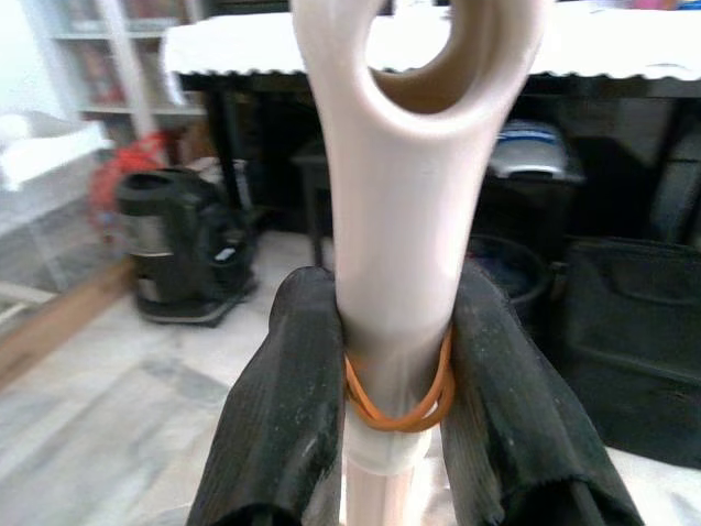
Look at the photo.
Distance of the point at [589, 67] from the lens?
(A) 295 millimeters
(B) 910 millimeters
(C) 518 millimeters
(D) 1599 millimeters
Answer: (B) 910 millimeters
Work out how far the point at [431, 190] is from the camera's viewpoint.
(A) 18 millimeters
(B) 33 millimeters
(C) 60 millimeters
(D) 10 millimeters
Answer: (C) 60 millimeters
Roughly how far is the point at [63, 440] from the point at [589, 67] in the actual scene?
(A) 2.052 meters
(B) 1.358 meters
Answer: (B) 1.358 meters
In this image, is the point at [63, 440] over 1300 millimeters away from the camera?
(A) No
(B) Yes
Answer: (A) No
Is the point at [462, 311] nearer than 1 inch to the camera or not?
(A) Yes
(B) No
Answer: (B) No
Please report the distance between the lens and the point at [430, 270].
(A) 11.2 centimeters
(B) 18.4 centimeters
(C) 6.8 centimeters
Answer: (C) 6.8 centimeters
